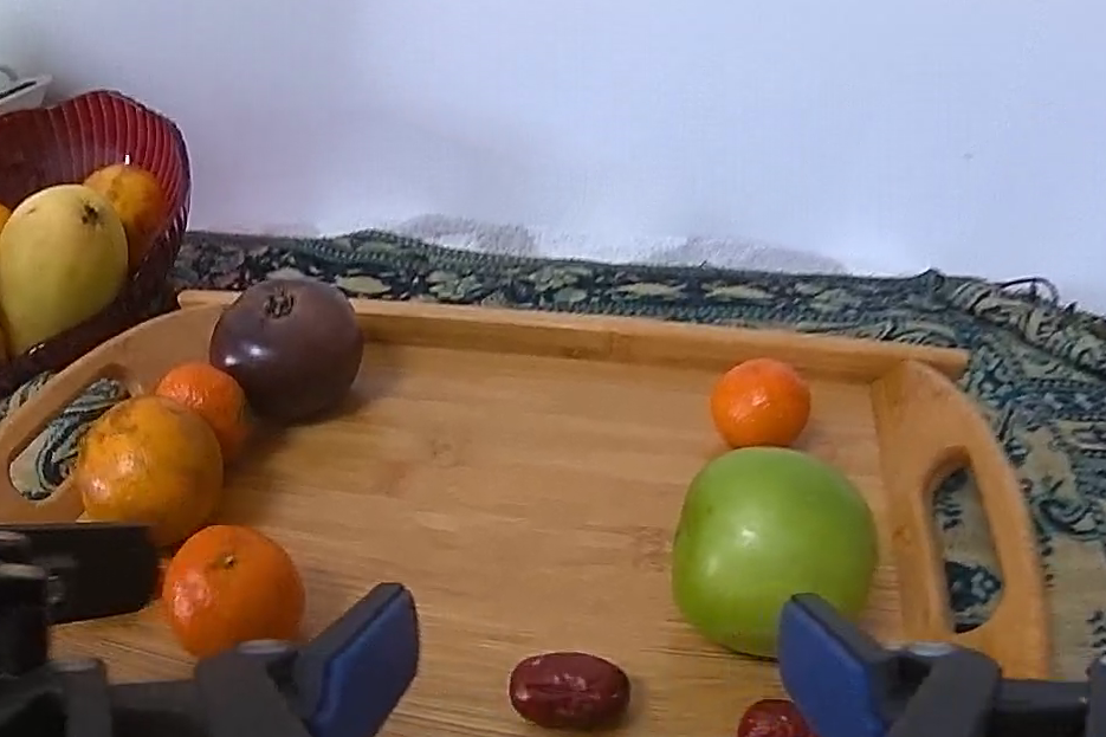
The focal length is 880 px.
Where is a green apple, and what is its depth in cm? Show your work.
Location: (773, 550)
Edge pixels: (748, 655), (802, 452)
Span in pixels = sqrt((802 - 748)^2 + (655 - 452)^2) = 210 px
Physical span: about 5.7 cm
Depth = focal length * physical span / span in pixels = 880 * 5.7 / 210 = 23.9 cm
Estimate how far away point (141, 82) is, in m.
0.59
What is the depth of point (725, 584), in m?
0.22
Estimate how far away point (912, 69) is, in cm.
50.1
